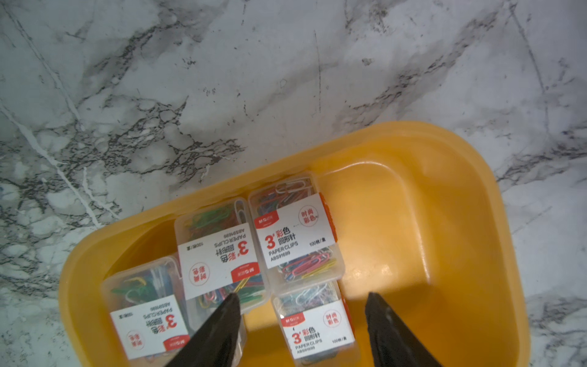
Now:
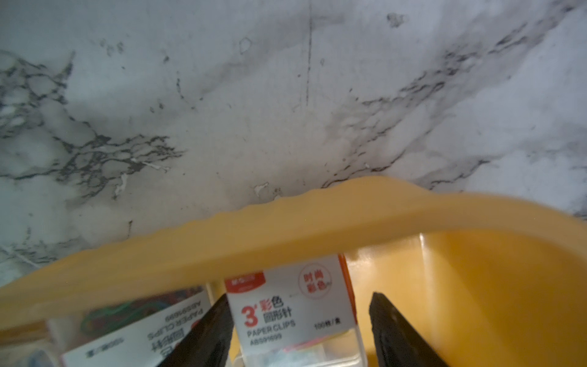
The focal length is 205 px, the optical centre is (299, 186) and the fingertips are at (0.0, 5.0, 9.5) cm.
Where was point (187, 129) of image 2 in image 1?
[248, 133]
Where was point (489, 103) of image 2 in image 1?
[432, 101]
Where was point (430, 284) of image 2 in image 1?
[414, 219]
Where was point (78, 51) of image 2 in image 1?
[190, 95]
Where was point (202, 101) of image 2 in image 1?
[258, 116]
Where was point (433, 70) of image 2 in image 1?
[393, 86]
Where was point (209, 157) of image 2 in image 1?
[261, 149]
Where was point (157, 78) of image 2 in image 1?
[233, 105]
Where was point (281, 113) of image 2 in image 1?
[304, 118]
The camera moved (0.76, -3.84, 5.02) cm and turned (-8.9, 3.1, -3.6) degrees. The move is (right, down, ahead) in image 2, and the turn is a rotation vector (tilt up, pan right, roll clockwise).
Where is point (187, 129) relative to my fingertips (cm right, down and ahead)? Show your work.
In image 1: (248, 133)
Lens distortion: small
With the camera's turn undone = (248, 133) rotated by (8.9, -3.1, 3.6) degrees = (238, 92)
Parallax in x = 238 - 187 = 51 px
Pixels from centre = 238 - 299 = -61 px
Depth = (focal length × move right - pixels from centre × move ahead) / parallax = (205 × 0.76 - (-61) × 5.02) / 51 = (155.8 - (-306.22)) / 51 = 462.02 / 51 = 9.1 cm
Right of the camera = (x - centre x) × depth / focal length = (187 - 299) × 9.1 / 205 = -5.0 cm
Down from the camera = (y - centre y) × depth / focal length = (129 - 186) × 9.1 / 205 = -2.5 cm
From the fingertips = (right, down, depth) - fingertips = (-5.0, -2.5, 9.1) - (0.0, 5.0, 9.5) = (-5.0, -7.5, -0.4) cm
Between the fingers? no
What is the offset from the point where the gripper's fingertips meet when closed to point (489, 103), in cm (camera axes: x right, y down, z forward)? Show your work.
In image 1: (432, 101)
Lens distortion: small
With the camera's turn undone = (432, 101) rotated by (8.9, -3.1, 3.6) degrees = (432, 74)
Parallax in x = 432 - 489 = -57 px
Pixels from centre = 432 - 299 = 133 px
Depth = (focal length × move right - pixels from centre × move ahead) / parallax = (205 × 0.76 - 133 × 5.02) / (-57) = (155.8 - 667.66) / (-57) = -511.86 / (-57) = 9.0 cm
Right of the camera ≈ 8.3 cm
Down from the camera ≈ -3.4 cm
From the fingertips = (right, down, depth) - fingertips = (8.3, -3.4, 9.0) - (0.0, 5.0, 9.5) = (8.3, -8.4, -0.5) cm
Between the fingers? no
